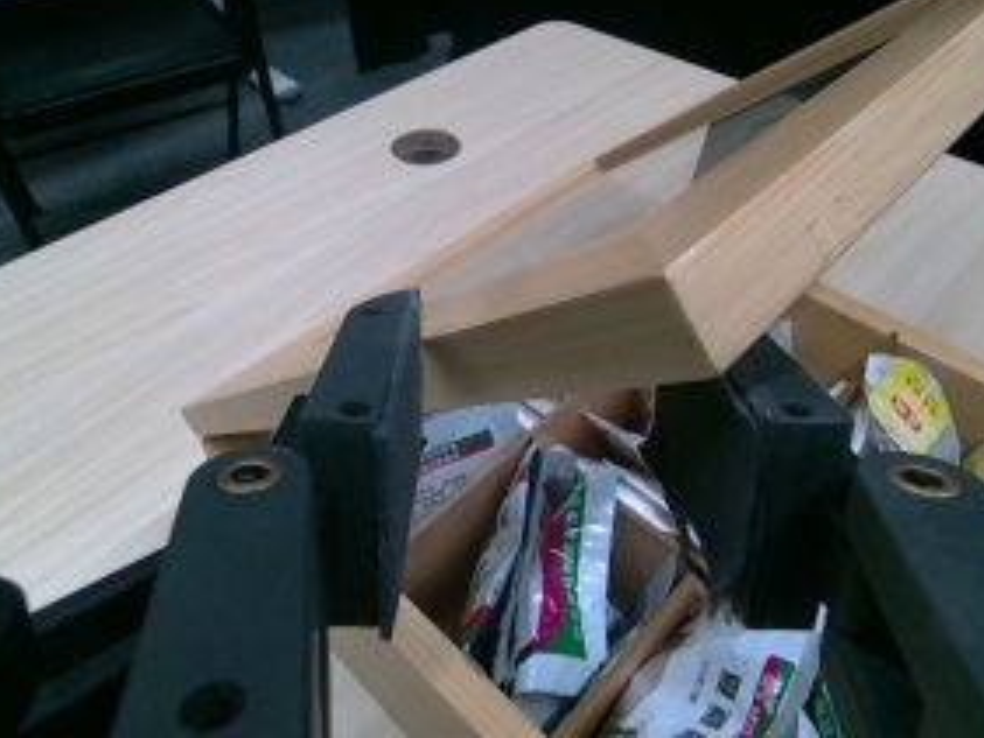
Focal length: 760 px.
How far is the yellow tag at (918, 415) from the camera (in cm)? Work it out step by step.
Physical size: about 2.7 cm
Endpoints: (888, 379), (937, 438)
Apparent size = sqrt((937 - 888)^2 + (438 - 379)^2) = 77 px
Depth = focal length * physical size / apparent size = 760 * 2.7 / 77 = 26.6 cm
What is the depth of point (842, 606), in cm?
7.0
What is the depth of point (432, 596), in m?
0.259
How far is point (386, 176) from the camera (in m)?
0.518
